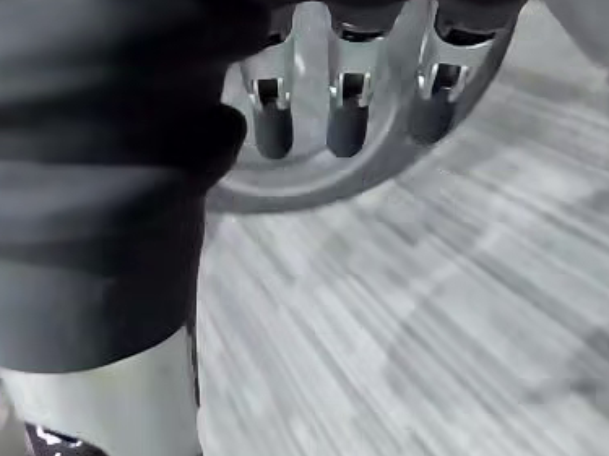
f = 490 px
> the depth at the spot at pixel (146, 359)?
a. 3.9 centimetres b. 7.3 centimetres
b. 7.3 centimetres
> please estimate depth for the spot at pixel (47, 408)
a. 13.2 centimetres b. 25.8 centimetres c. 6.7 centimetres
c. 6.7 centimetres
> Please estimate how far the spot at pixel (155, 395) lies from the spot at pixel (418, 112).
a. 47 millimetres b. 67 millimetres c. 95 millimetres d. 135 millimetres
d. 135 millimetres
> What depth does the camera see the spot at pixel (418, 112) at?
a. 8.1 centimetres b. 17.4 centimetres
b. 17.4 centimetres
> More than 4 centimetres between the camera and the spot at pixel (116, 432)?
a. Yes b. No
a. Yes
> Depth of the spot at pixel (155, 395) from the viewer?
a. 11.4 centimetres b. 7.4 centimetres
b. 7.4 centimetres
